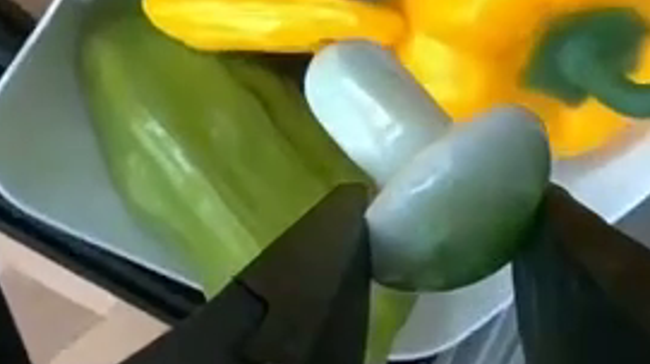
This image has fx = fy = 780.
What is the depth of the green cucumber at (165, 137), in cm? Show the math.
Actual size ≈ 4.7 cm
Edge pixels: (111, 179), (263, 65)
Apparent size = √((263 − 111)² + (179 − 65)²) = 190 px
Distance from the camera = focal length × actual size / apparent size = 780 × 4.7 / 190 = 19.3 cm
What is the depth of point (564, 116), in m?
0.18
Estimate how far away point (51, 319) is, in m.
0.35
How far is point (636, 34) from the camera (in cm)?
16.3
